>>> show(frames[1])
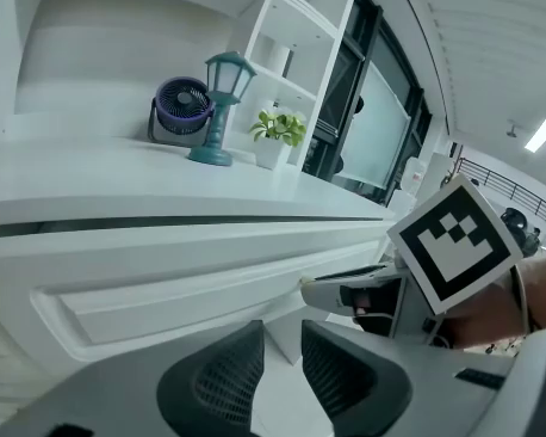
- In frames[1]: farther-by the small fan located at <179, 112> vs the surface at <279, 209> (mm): 238
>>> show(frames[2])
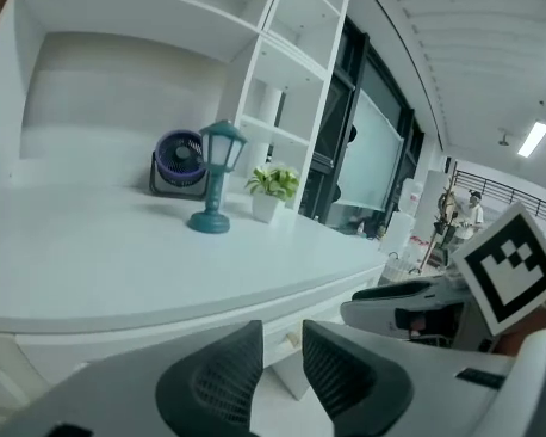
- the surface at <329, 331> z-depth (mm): 84
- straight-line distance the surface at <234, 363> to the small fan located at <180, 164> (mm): 510
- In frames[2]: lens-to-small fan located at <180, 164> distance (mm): 466
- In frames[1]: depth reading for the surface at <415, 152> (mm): 2730
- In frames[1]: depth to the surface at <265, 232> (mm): 168
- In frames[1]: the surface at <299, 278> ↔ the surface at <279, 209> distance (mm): 98
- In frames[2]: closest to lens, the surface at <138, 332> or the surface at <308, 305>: surface at <138, 332>
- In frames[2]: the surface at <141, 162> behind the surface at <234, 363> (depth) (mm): 501
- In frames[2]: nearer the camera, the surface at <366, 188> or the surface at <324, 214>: surface at <324, 214>
